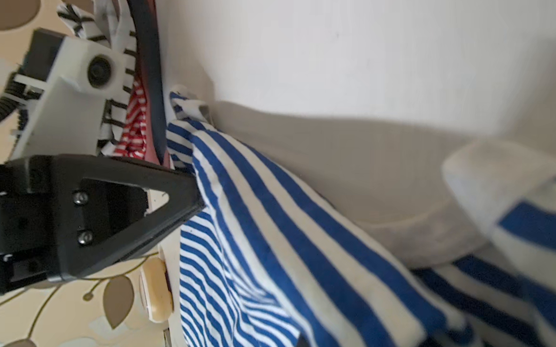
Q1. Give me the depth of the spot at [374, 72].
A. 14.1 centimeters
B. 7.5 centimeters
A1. B.

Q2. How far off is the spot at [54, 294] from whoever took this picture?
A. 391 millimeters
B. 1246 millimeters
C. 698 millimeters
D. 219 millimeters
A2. C.

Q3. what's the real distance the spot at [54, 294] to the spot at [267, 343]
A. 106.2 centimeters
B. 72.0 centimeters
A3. B.

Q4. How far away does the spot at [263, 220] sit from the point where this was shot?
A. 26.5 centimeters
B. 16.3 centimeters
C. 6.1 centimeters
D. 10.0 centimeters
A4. D.

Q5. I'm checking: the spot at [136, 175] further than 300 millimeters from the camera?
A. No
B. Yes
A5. A.

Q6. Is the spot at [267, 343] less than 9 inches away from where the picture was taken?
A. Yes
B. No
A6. A.

